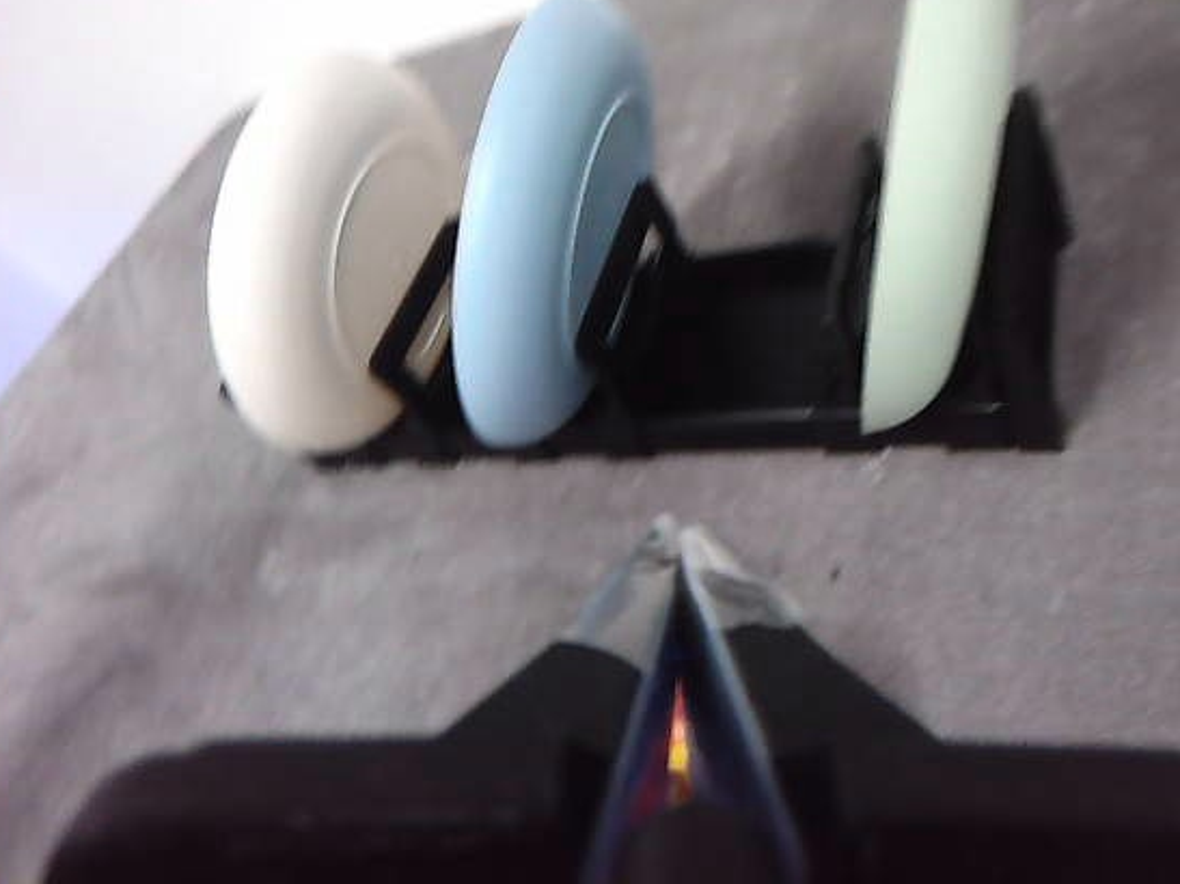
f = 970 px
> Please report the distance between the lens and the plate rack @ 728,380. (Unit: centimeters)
Its depth is about 45.5 centimeters.
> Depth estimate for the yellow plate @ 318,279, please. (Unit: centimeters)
42.1 centimeters from the camera.
